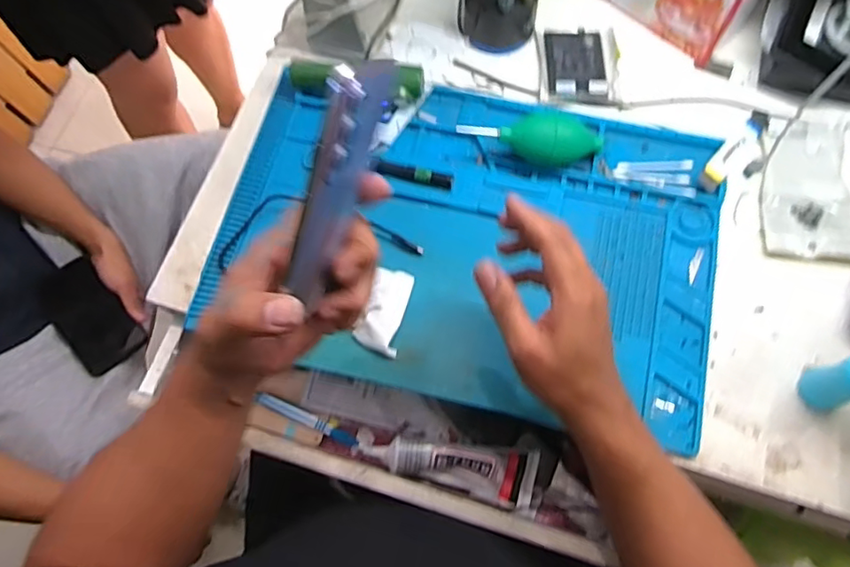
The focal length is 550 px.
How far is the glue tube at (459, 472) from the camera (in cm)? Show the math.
Edges: (354, 450), (538, 468)
Actual size: about 18.2 cm
Size in pixels = sqrt((538 - 354)^2 + (468 - 450)^2) = 185 px
Distance from the camera = focal length * actual size / size in pixels = 550 * 18.2 / 185 = 54.1 cm
